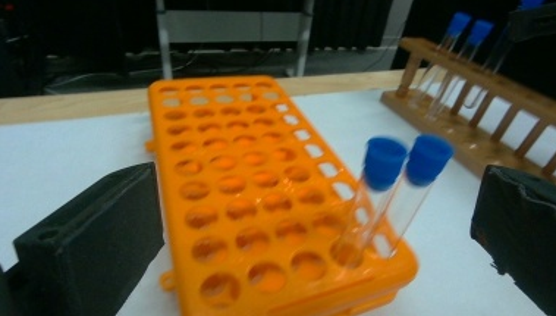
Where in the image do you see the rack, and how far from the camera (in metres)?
[231,185], 0.206 metres

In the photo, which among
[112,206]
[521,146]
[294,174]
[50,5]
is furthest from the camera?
[50,5]

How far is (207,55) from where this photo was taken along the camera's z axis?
84.10 inches

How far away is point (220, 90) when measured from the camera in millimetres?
311

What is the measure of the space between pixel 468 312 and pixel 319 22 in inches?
93.37

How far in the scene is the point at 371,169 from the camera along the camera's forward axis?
0.128 m

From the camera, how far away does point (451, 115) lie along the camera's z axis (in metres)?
0.391

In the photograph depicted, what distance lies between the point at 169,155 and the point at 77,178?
0.099 meters

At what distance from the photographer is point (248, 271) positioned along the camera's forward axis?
15.5 centimetres

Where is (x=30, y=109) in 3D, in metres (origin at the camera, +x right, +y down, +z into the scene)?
(-0.279, -0.054, 0.364)

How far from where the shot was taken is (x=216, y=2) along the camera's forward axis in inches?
74.21

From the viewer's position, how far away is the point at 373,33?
2.570m

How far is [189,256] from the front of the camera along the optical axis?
0.514 feet

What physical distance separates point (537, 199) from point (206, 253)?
0.141 meters

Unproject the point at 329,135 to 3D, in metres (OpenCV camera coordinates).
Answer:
(0.056, -0.024, 0.349)

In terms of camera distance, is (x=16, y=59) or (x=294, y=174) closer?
(x=294, y=174)

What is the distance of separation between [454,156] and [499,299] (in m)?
0.167

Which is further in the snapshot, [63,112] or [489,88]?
[63,112]
